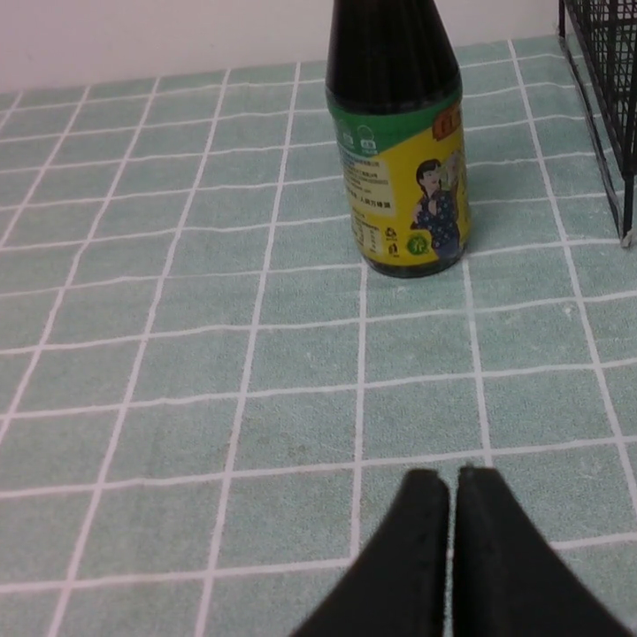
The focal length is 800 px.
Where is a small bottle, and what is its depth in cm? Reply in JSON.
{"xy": [392, 63], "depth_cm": 30.7}
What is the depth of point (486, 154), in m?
0.448
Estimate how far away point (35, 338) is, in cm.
36.2
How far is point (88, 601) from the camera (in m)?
0.262
